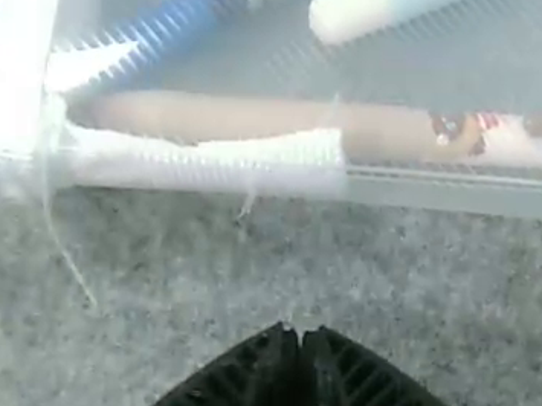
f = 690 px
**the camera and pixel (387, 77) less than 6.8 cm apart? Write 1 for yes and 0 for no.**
0

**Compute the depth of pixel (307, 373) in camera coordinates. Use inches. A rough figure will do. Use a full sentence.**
The range from the camera to pixel (307, 373) is 5 in.

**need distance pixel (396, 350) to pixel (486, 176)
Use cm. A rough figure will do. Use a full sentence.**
Pixel (486, 176) lies at a distance from pixel (396, 350) of about 4 cm.

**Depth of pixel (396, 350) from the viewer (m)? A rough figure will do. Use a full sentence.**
Looking through the camera, pixel (396, 350) is about 0.14 m away.

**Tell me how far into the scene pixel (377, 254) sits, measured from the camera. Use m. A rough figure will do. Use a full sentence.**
From where the picture was taken, pixel (377, 254) is about 0.14 m away.

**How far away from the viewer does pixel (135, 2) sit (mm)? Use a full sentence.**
Looking through the camera, pixel (135, 2) is about 152 mm away.

